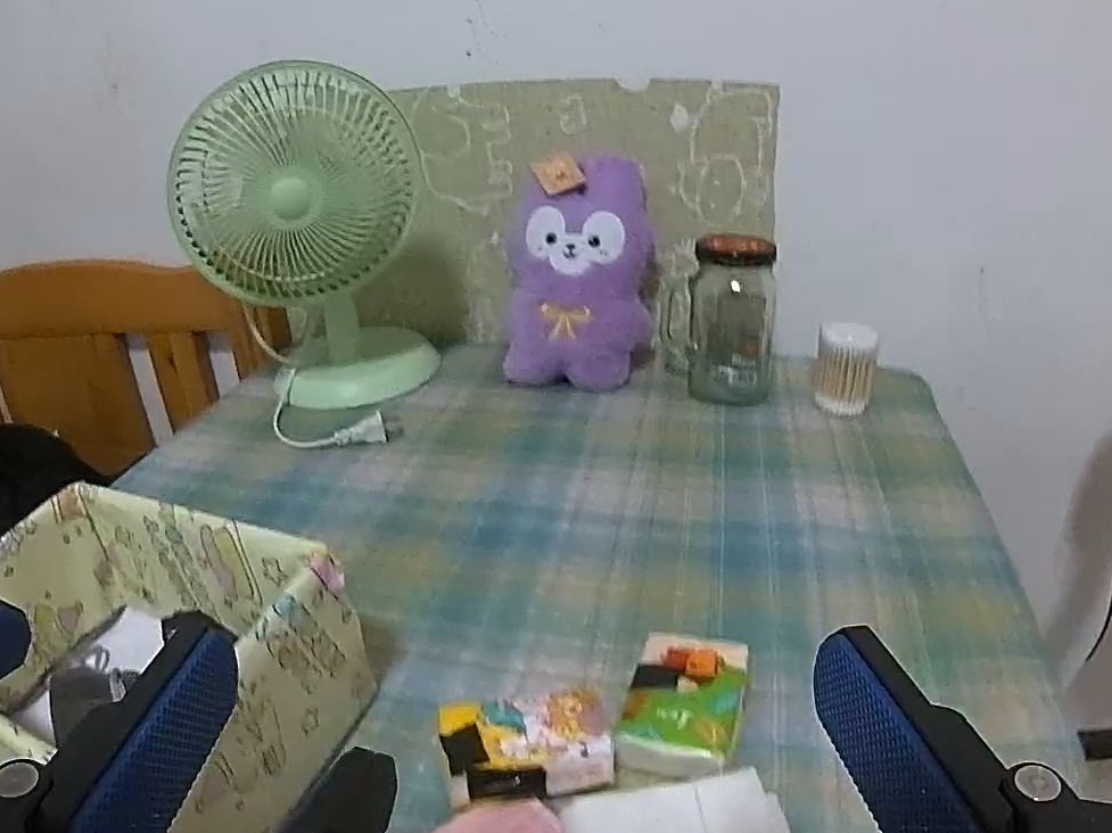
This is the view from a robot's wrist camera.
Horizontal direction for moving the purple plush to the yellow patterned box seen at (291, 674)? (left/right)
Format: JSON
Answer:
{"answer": "left"}
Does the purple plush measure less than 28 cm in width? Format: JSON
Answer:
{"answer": true}
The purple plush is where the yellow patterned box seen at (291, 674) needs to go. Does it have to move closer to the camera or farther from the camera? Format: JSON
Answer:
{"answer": "farther"}
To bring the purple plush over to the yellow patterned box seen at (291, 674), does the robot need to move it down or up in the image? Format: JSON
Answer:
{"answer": "down"}
